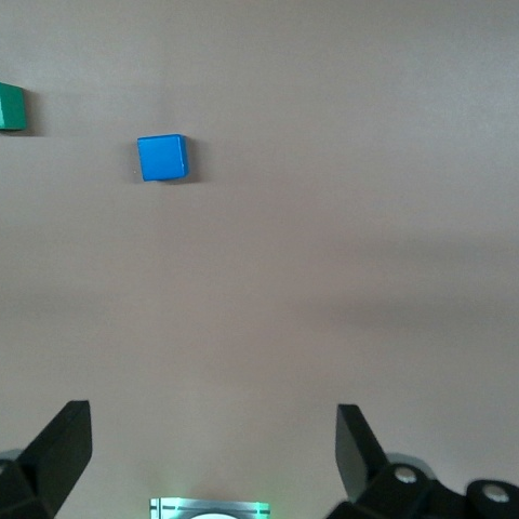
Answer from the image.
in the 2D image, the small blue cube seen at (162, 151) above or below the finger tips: above
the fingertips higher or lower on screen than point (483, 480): higher
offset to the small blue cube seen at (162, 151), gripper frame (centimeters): left 8.2, up 14.8 and forward 33.8
